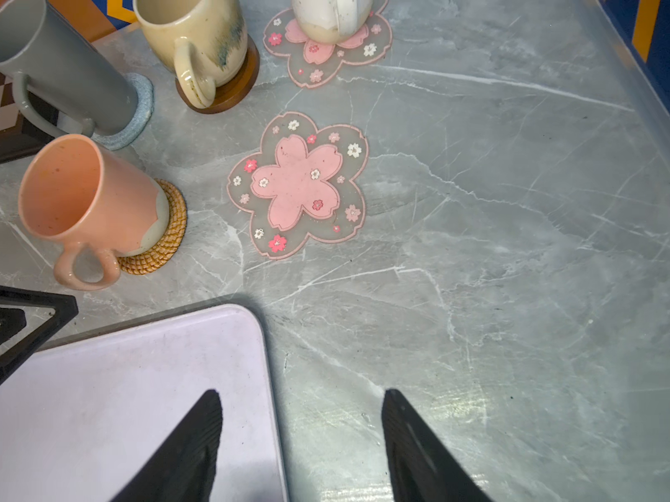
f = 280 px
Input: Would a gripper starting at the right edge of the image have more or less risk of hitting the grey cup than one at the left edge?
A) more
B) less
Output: B)
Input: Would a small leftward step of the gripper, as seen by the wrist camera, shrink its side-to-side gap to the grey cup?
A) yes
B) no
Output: A)
